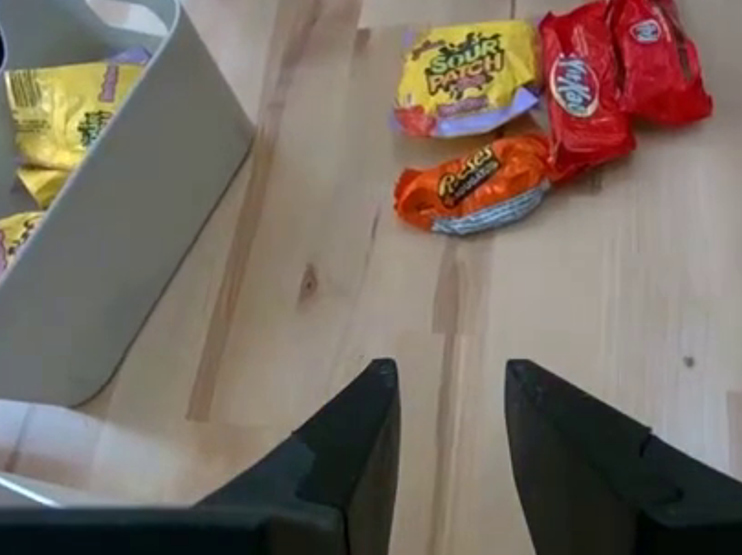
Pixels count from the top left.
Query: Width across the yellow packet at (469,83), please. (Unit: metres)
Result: Roughly 0.066 metres.
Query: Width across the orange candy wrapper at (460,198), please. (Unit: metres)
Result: Roughly 0.031 metres.
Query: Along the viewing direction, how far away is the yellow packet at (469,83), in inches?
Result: Roughly 10.9 inches.
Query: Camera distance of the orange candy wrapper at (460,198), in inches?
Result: Roughly 9.9 inches.
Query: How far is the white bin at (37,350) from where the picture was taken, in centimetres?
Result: Roughly 24.3 centimetres.
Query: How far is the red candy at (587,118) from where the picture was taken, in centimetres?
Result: Roughly 25.2 centimetres.
